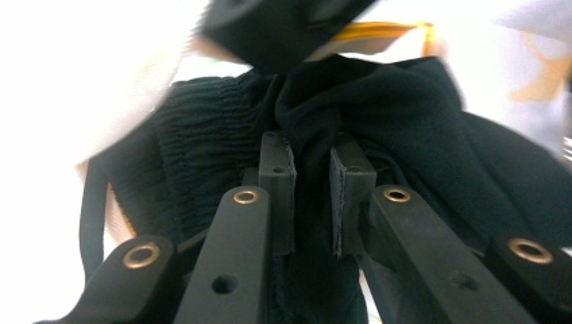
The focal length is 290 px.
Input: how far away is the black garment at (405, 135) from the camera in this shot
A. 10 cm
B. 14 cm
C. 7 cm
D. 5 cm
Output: A
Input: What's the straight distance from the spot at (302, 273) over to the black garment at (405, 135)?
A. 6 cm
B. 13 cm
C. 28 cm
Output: A
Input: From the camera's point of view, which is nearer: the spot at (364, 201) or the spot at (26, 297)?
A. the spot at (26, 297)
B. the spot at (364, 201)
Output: B
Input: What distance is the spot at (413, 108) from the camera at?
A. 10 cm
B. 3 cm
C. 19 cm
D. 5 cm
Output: A
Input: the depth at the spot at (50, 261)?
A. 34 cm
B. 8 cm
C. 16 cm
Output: C
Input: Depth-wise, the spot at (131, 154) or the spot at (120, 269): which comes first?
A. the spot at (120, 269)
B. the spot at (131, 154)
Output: A
